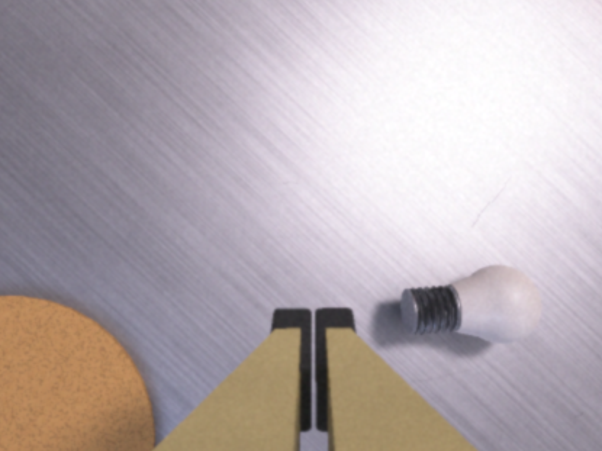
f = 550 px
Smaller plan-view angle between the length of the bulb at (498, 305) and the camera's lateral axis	4°
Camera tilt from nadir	9°
